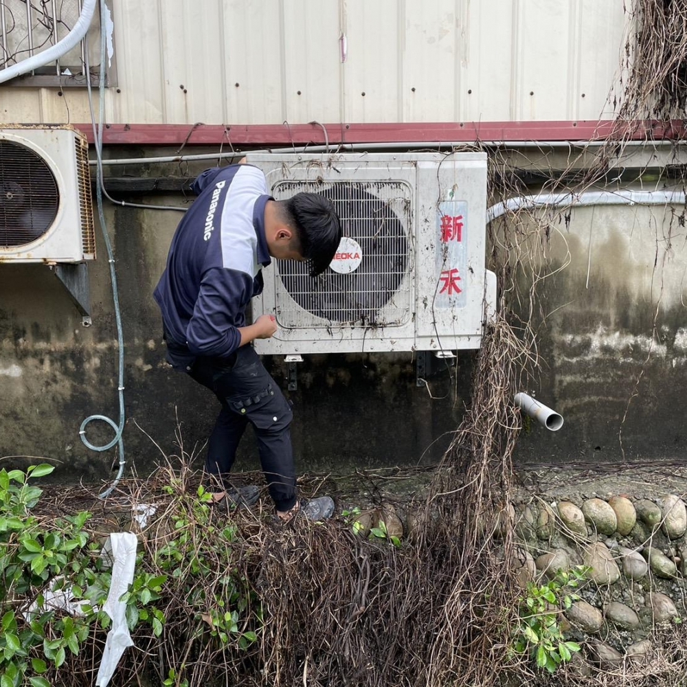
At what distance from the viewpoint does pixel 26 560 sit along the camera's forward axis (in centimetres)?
234

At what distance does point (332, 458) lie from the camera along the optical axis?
3.92 meters

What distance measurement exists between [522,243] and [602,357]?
957mm

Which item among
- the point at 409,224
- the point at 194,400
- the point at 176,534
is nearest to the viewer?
the point at 176,534

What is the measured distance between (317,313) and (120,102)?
69.0 inches

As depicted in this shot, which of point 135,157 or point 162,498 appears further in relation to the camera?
point 135,157

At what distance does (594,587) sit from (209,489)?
216cm

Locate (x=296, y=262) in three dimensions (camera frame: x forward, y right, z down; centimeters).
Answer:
(317, -25, -43)

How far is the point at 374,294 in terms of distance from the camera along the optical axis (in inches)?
129

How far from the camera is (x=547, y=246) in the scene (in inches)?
153

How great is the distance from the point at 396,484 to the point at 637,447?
1.73 metres

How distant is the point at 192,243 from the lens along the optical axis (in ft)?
9.30

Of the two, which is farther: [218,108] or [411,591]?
[218,108]

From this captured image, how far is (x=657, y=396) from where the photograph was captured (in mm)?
4090

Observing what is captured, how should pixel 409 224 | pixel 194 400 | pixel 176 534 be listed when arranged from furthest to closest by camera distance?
1. pixel 194 400
2. pixel 409 224
3. pixel 176 534

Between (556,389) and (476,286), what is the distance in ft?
3.78

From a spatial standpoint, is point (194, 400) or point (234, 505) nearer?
point (234, 505)

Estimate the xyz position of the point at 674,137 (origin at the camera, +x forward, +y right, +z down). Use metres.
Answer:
(3.80, 2.09, -1.30)

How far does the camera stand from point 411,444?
3965 mm

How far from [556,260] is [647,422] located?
1294mm

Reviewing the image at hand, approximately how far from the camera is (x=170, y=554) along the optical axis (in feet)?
8.60

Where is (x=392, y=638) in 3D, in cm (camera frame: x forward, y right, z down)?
(277, 23, 136)

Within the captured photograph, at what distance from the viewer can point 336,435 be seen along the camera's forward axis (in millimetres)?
3914
